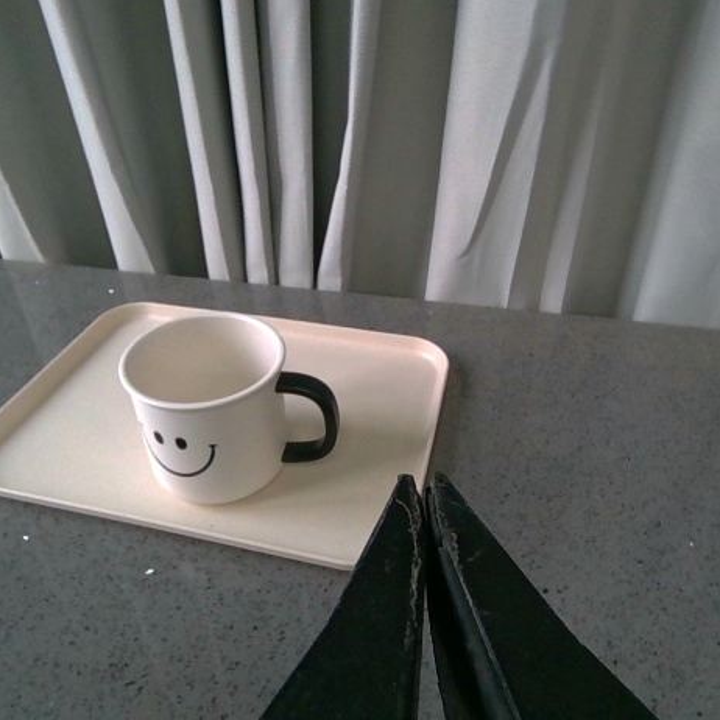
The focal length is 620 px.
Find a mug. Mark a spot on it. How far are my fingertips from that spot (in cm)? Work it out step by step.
Where the fingertips would meet: pixel (421, 492), depth ≈ 10.0 cm
Mug: pixel (204, 377), depth ≈ 41.2 cm
Forward = object depth − fingertip depth = 41.2 − 10.0 = 31.2 cm
Right of the fingertips ≈ -11.9 cm
Down from the fingertips ≈ -0.6 cm
Distance = √(forward² + right² + down²) = √(31.2² + (-11.9)² + (-0.6)²) = 33.4 cm
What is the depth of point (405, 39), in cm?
46.3
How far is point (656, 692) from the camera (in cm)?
28.9
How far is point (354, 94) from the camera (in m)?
0.470
